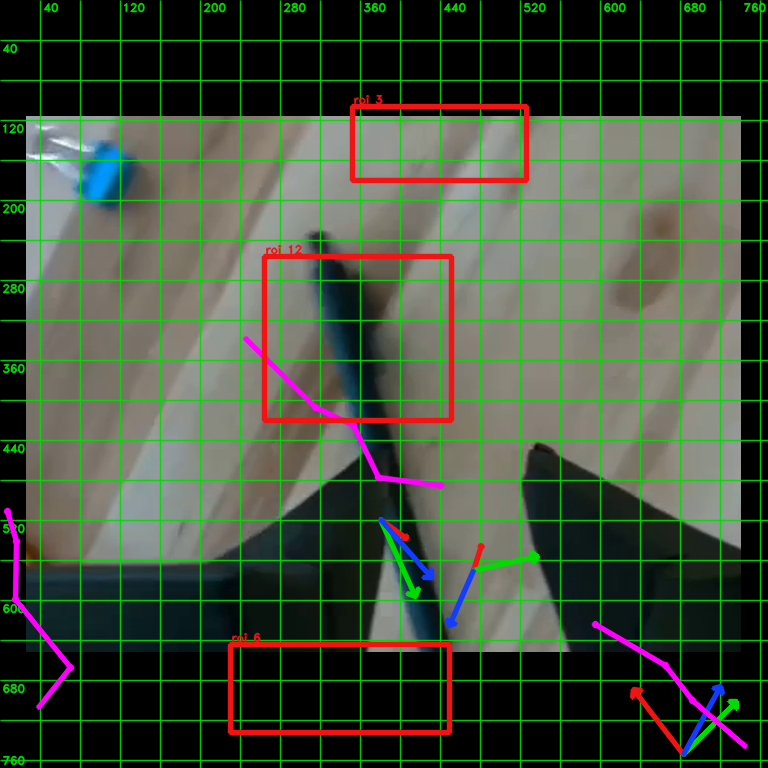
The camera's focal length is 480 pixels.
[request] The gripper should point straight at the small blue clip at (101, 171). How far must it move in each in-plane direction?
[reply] 9.2 centimeters to the left and 6.6 centimeters up
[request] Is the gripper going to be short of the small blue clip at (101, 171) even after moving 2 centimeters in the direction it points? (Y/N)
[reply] Y
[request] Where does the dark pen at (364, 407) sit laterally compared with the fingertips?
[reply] 2.6 centimeters to the left
